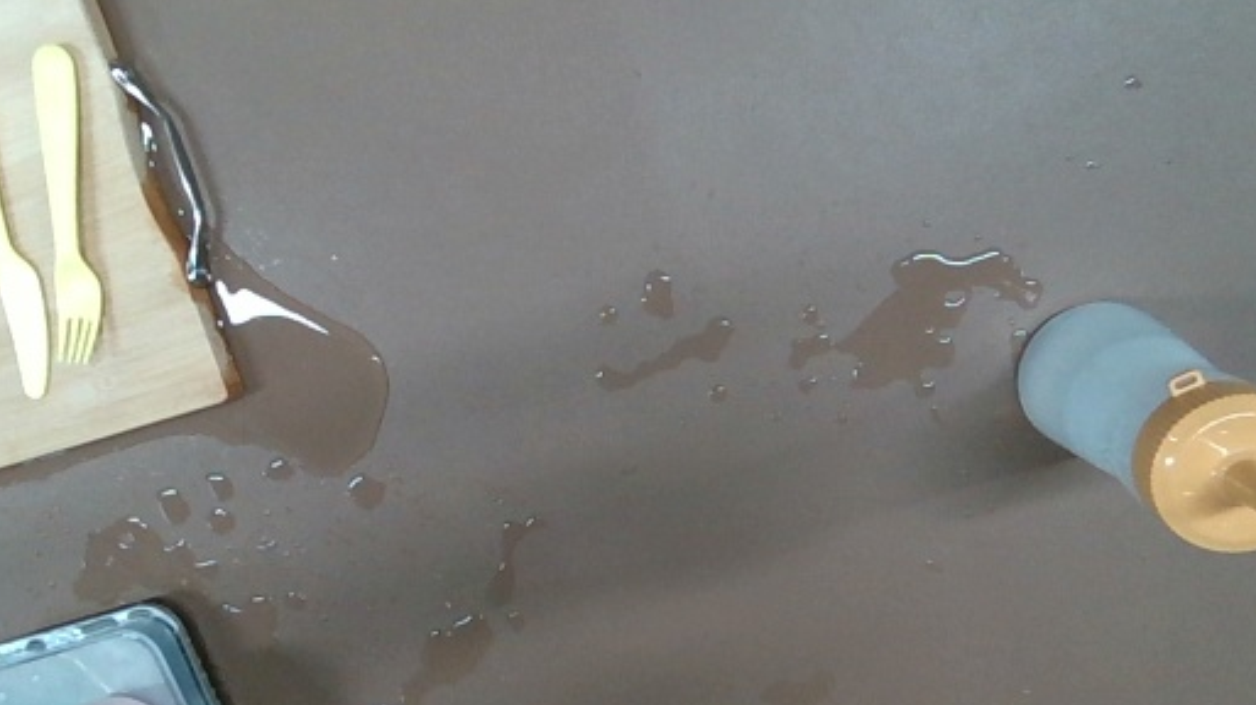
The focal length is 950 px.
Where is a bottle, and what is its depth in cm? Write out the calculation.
Pixel: (1232, 463)
Endpoints: (1136, 495), (1214, 368)
Apparent size = √((1214 − 1136)² + (495 − 368)²) = 149 px
True size ≈ 5.1 cm
Depth = focal length × true size ÷ apparent size = 950 × 5.1 ÷ 149 = 32.5 cm
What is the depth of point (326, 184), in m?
0.488
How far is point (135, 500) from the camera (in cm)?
54.9
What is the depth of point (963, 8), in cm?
42.2
